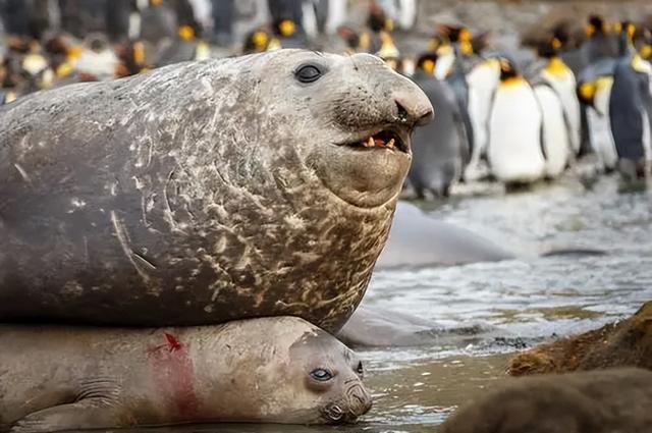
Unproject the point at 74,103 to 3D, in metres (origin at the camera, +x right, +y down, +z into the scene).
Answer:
(-0.88, -0.40, 5.96)

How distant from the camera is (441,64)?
26.8m

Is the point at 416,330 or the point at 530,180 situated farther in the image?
the point at 530,180

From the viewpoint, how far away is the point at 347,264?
5.76 metres

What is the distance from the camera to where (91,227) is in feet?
18.3

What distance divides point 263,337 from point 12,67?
91.1 feet

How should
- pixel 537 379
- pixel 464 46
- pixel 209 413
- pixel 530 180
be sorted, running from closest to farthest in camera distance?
pixel 537 379 < pixel 209 413 < pixel 530 180 < pixel 464 46

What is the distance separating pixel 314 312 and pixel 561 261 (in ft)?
16.1

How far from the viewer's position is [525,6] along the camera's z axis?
39.9 meters

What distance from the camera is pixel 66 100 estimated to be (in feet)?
19.7

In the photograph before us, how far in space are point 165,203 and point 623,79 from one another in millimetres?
15779

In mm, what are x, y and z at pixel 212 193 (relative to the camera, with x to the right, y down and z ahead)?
(-373, -77, 5590)

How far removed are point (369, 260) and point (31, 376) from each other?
1217mm

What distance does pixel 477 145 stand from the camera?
2278cm

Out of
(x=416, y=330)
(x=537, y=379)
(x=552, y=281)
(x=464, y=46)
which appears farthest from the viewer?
(x=464, y=46)

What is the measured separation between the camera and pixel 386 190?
18.6 feet

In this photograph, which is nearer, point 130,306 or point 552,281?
point 130,306

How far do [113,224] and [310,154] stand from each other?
0.68 meters

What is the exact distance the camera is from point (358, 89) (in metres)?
5.55

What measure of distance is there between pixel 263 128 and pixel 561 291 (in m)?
3.57

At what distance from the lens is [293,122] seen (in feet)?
18.5

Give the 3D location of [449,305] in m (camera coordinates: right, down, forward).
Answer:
(0.62, 0.45, 8.55)

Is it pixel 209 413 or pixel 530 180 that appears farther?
pixel 530 180
